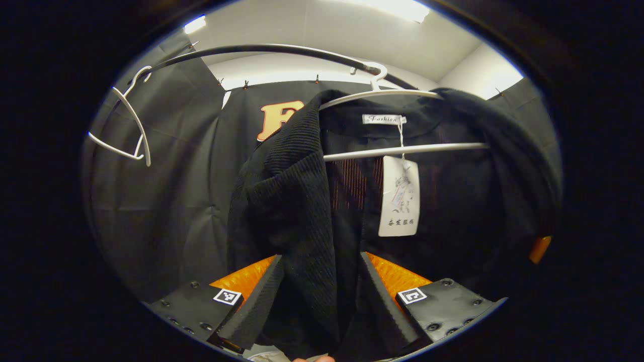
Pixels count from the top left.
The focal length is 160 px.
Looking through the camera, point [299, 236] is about 5.8 inches away.
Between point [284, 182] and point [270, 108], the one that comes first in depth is point [284, 182].
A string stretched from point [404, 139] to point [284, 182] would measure 5.9 inches.
